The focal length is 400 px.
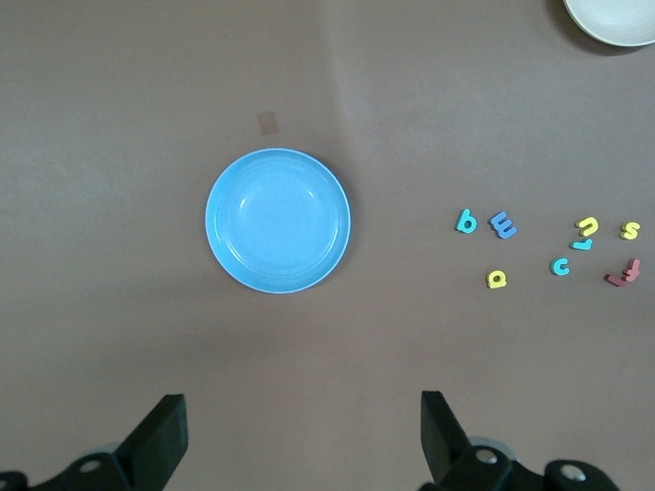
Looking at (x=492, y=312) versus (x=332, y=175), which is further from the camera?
(x=492, y=312)

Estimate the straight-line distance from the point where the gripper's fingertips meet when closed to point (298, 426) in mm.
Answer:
493

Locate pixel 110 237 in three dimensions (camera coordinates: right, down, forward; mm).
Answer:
(-316, -17, 564)

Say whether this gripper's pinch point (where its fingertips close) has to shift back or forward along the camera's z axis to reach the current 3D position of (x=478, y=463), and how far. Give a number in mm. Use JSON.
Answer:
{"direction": "back", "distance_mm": 63}

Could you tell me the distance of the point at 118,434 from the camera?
609 millimetres

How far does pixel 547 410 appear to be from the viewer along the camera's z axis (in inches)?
23.88

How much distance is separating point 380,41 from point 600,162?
1.148ft

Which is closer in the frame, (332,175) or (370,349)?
(332,175)

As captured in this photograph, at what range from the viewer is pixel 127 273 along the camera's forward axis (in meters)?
0.572

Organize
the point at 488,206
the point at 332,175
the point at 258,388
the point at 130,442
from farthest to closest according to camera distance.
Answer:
the point at 258,388, the point at 488,206, the point at 332,175, the point at 130,442

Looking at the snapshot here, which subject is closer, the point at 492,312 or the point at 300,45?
the point at 300,45

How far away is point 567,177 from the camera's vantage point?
1.821 feet

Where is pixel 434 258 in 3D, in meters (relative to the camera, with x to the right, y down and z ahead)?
(0.149, 0.012, 0.571)

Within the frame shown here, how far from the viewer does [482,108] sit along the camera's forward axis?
1.774ft

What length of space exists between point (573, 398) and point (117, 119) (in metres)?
0.784

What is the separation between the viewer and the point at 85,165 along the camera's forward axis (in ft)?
1.801

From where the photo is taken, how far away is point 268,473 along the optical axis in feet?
2.037

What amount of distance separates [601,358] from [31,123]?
890 millimetres

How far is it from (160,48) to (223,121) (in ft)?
0.411

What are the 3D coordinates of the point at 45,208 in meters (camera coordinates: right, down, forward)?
(-0.405, -0.059, 0.557)

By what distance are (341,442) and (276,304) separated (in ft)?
0.793

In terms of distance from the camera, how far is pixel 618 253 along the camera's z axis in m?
0.571

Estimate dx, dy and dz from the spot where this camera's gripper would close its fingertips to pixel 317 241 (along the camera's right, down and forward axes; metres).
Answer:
(-0.008, -0.074, 0.397)

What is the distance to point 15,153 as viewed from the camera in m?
0.546

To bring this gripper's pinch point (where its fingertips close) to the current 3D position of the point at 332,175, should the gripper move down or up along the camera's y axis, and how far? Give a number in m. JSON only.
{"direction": "up", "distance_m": 0.161}

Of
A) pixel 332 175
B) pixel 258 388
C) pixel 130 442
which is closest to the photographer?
pixel 130 442

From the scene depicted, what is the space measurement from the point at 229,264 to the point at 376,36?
36.7 cm
